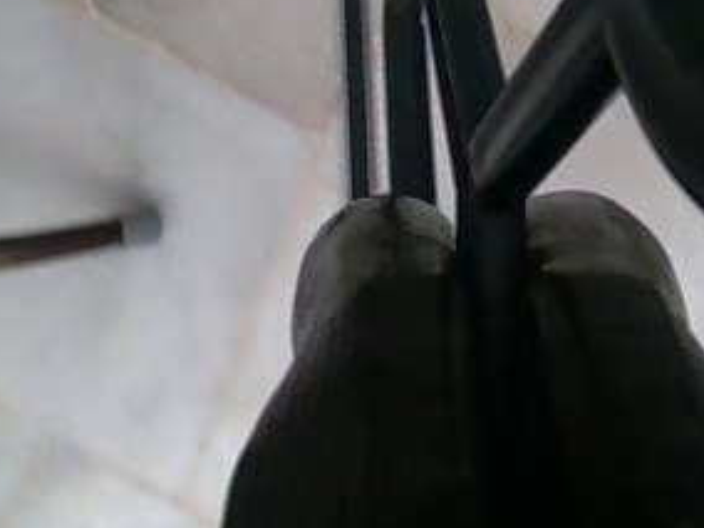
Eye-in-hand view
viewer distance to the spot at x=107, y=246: 64.0 cm
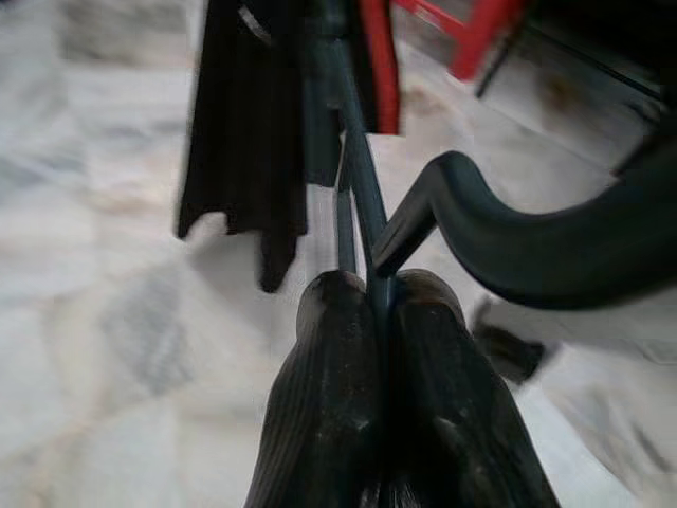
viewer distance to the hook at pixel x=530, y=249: 5.6 cm
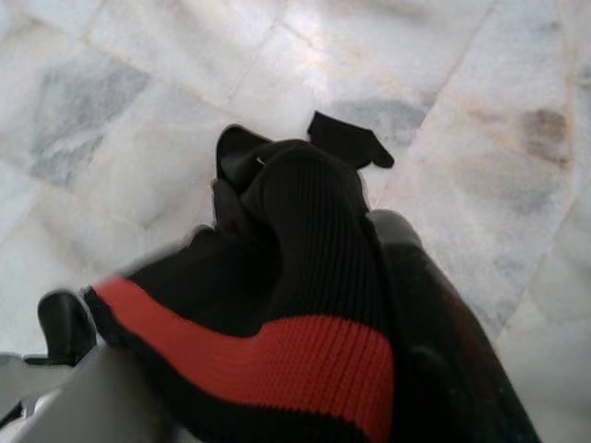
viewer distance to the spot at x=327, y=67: 65.2 cm
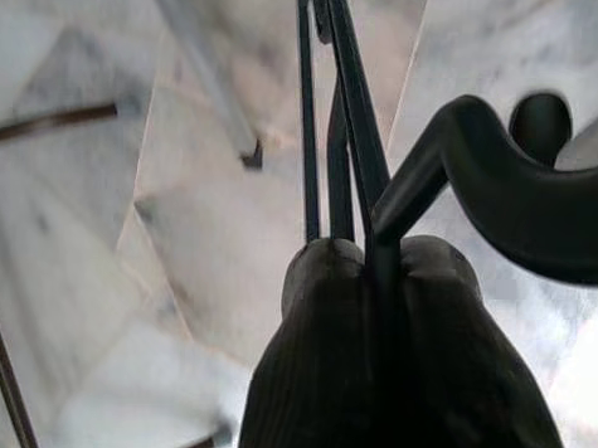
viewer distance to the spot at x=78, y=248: 71.9 cm
